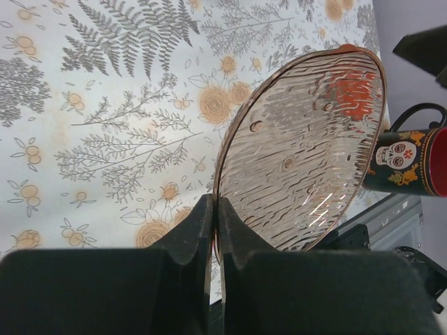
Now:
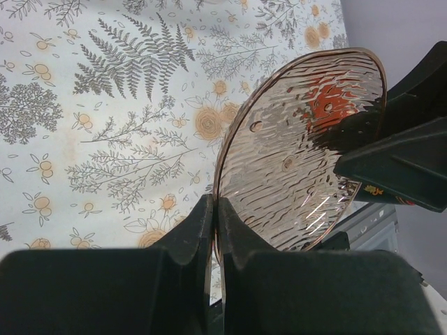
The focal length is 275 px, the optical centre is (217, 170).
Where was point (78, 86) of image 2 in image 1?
[67, 63]
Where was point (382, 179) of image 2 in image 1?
moved
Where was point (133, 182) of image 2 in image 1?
[131, 169]
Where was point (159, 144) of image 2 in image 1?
[159, 128]
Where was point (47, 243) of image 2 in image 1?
[36, 235]
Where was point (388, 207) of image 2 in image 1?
[413, 198]
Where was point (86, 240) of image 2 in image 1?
[79, 232]
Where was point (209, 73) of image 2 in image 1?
[215, 48]
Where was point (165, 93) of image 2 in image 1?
[166, 70]
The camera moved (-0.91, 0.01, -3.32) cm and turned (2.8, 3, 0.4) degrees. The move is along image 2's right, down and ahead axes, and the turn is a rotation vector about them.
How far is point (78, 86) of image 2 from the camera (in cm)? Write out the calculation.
In image 1: (67, 63)
Lens distortion: small
Corrected for the turn = (67, 63) rotated by (-2.8, -3, -0.4) degrees = (50, 76)
Parallax in x = 50 - 78 = -28 px
Pixels from centre = 50 - 217 = -167 px
Depth = (focal length * move right - pixels from centre * move ahead) / parallax = (275 * (-0.91) - (-167) * (-3.32)) / (-28) = (-250.25 - 554.44) / (-28) = -804.69 / (-28) = 28.7 cm
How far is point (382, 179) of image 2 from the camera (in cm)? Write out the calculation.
In image 1: it moved, so can't triangulate
Depth by eye: about 18.7 cm
